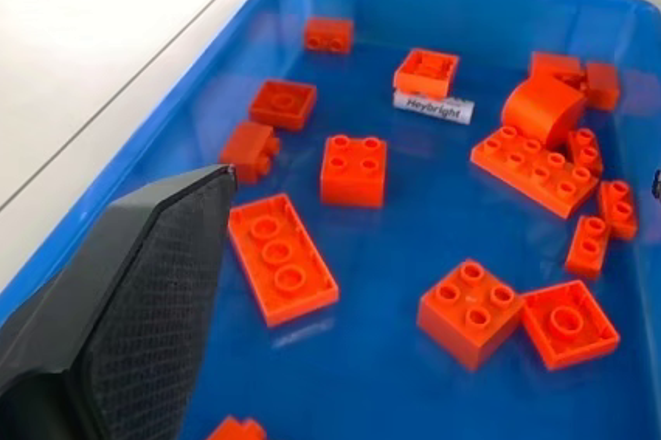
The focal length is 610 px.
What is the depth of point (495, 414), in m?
0.214
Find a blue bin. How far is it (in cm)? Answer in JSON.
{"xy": [388, 423], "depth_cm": 20.9}
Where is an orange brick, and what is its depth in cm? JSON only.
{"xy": [472, 309], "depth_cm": 22.6}
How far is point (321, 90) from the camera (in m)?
0.360
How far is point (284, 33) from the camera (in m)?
0.368
